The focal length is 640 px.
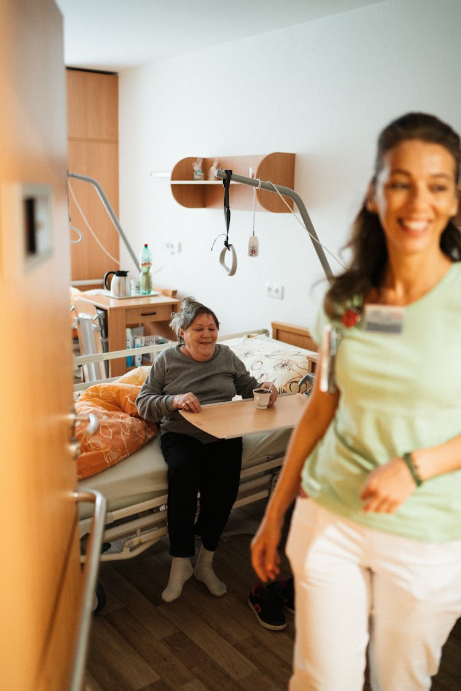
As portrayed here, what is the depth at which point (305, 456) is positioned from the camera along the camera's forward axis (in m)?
1.26

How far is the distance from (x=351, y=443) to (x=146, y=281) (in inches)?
152

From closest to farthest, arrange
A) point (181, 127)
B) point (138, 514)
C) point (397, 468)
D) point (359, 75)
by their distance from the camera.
1. point (397, 468)
2. point (138, 514)
3. point (359, 75)
4. point (181, 127)

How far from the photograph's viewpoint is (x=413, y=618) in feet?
3.57

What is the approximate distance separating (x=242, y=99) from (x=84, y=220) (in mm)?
2089

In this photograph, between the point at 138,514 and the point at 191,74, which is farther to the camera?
the point at 191,74

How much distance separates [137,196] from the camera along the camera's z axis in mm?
5594

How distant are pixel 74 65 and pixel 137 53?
31.5 inches

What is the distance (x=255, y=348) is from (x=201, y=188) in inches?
66.3

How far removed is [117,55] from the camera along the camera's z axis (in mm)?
4930

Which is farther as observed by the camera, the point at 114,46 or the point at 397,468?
the point at 114,46

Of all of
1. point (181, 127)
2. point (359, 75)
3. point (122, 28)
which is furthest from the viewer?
point (181, 127)

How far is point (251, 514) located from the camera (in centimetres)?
303

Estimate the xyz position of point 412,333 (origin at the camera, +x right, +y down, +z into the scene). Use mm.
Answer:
(297, -20, 1046)

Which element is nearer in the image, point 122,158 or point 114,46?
point 114,46

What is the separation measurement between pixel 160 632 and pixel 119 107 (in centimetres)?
470

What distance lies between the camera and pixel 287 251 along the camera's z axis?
4.01 m

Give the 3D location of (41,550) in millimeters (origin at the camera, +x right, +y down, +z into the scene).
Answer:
(-316, 344, 1074)

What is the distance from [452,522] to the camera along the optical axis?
1.08 m

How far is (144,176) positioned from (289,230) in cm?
199

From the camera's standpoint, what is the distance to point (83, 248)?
5.79 m

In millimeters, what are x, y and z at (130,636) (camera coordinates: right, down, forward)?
(-342, 995, 2197)

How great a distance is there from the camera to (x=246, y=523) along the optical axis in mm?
2938
